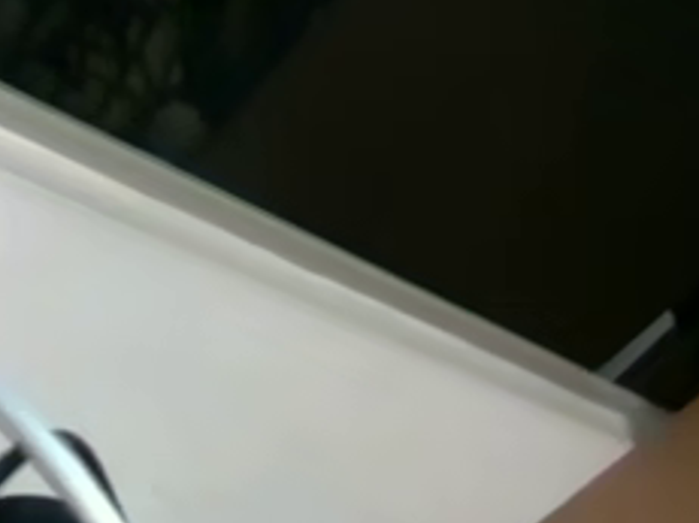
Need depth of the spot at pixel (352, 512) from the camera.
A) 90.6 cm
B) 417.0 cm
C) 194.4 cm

A)

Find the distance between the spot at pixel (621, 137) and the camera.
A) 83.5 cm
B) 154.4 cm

A)

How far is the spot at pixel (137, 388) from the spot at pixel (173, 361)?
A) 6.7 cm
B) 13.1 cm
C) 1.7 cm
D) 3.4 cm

D)

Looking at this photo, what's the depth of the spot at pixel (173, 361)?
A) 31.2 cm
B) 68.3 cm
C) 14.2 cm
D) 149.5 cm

B)

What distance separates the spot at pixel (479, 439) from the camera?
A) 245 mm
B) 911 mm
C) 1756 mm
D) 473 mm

B)

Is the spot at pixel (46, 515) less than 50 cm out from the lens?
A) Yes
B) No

A)

